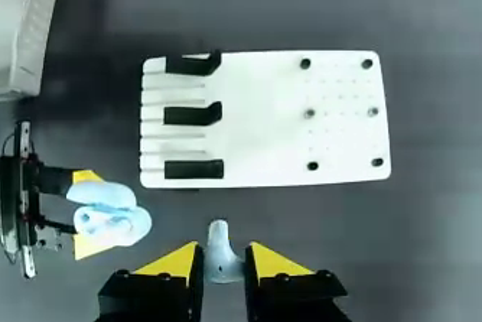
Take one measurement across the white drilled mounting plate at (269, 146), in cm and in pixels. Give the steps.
Real size: about 15.7 cm
Edges: (261, 52), (265, 184)
Size in pixels = sqrt((265 - 261)^2 + (184 - 52)^2) = 132 px
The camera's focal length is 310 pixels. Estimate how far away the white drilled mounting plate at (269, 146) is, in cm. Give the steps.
Depth = focal length * real size / size in pixels = 310 * 15.7 / 132 = 36.9 cm
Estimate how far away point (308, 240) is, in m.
0.333
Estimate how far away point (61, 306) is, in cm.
34.0
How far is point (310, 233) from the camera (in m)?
0.334
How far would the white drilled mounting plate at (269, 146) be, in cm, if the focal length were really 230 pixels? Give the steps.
Depth = focal length * real size / size in pixels = 230 * 15.7 / 132 = 27.4 cm
